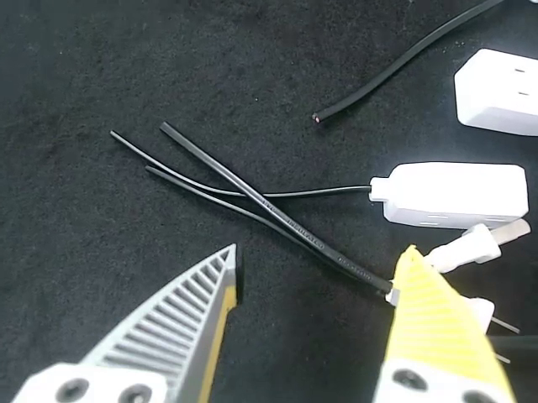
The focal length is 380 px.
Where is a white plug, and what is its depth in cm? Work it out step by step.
Location: (496, 83)
Edge pixels: (495, 51), (495, 130)
Size in pixels = 130 − 51 = 79 px
Physical size ≈ 3.5 cm
Distance = focal length × physical size / size in pixels = 380 × 3.5 / 79 = 16.8 cm
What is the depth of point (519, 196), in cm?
15.0
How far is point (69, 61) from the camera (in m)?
0.202
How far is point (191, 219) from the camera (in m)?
0.177
